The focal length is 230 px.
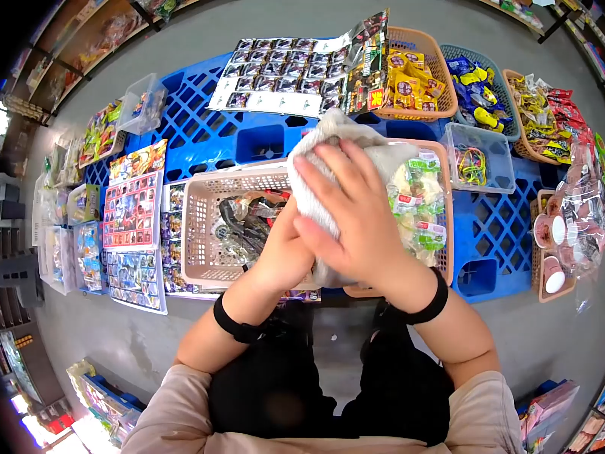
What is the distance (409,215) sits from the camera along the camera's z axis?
423 millimetres

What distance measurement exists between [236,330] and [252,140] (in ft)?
1.67

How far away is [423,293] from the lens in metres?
0.21

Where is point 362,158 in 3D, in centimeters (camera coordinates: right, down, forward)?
(5.6, -6.5, 20.7)

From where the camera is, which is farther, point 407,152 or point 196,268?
point 196,268

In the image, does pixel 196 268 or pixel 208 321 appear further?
pixel 196 268

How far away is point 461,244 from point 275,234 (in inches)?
19.23

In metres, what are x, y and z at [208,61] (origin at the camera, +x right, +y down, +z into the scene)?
(-0.346, -0.582, 0.617)

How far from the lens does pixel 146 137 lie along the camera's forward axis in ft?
2.13

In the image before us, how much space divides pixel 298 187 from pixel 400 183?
322 mm

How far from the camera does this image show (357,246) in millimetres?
198

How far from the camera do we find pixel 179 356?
0.847 feet

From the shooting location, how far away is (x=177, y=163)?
24.56 inches

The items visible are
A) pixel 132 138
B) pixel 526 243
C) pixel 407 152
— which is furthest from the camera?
pixel 132 138

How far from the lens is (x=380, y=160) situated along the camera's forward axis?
0.695 ft

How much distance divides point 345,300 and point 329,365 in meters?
0.23

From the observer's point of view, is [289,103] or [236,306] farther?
[289,103]

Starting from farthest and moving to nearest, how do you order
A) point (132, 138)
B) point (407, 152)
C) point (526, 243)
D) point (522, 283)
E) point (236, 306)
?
point (132, 138) > point (526, 243) > point (522, 283) > point (236, 306) > point (407, 152)

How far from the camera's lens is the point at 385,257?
20.4 centimetres

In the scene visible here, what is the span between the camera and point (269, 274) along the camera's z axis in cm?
22.8

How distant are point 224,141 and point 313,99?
273 millimetres

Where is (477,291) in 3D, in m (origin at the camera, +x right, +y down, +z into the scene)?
(0.519, 0.191, 0.529)

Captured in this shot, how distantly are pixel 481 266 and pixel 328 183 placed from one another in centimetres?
64.2
